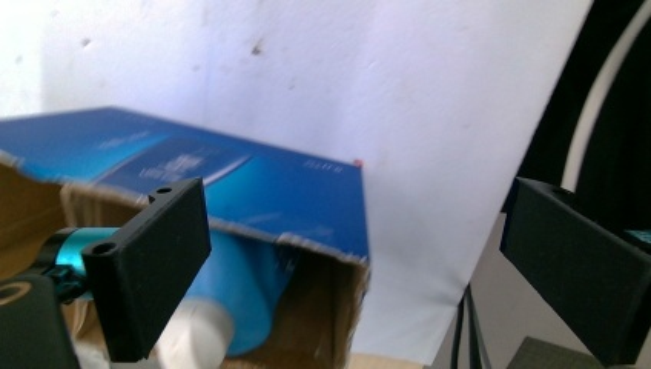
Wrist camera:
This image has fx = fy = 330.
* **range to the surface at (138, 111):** 0.313 m
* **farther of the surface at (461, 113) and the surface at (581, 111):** the surface at (581, 111)
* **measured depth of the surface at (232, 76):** 0.297 m
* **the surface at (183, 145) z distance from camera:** 0.251 m
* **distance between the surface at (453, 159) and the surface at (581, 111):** 0.196 m
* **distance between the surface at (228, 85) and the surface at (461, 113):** 0.211 m
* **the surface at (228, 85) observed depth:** 0.300 m
